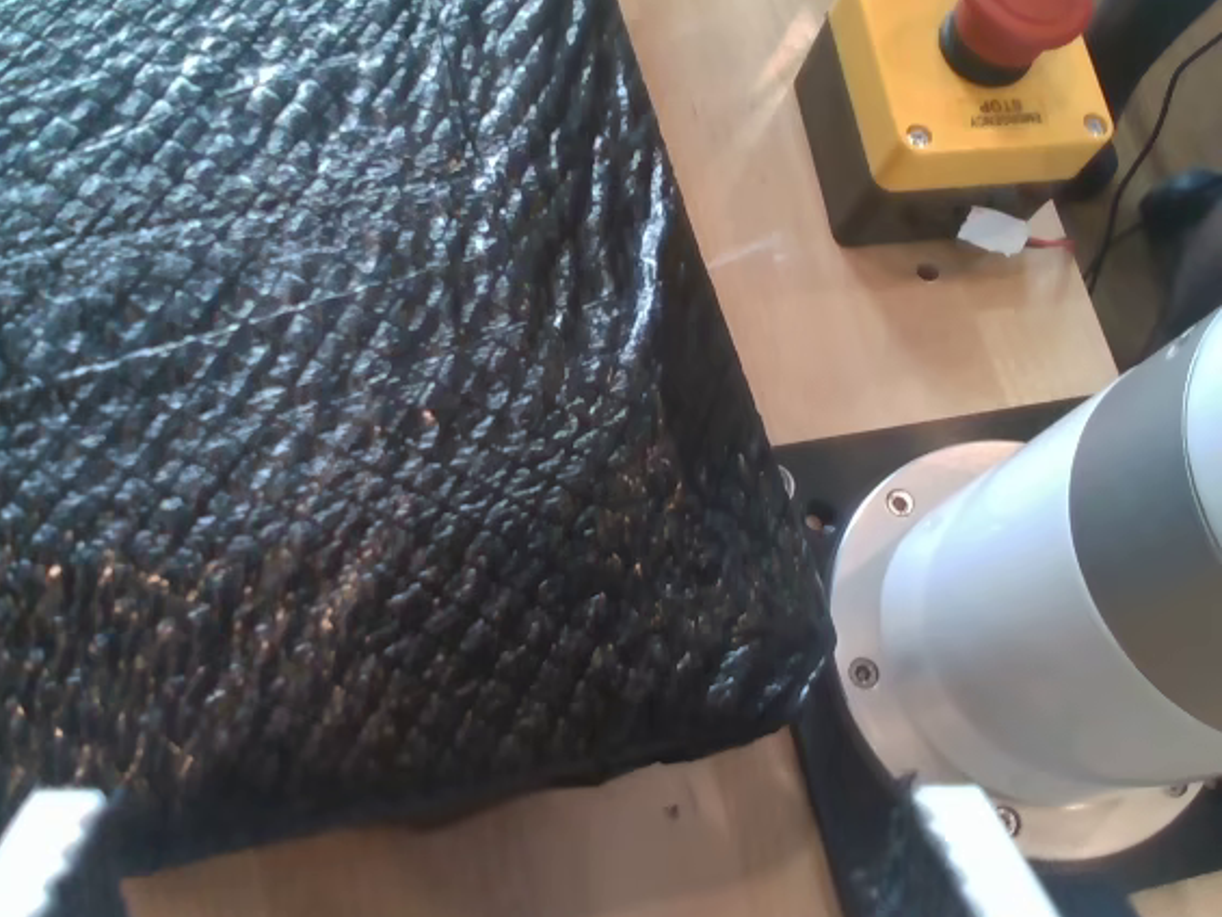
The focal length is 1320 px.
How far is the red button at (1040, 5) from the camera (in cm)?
40.0
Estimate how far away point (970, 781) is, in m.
0.352
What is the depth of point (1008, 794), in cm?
34.5
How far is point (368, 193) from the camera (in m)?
0.321
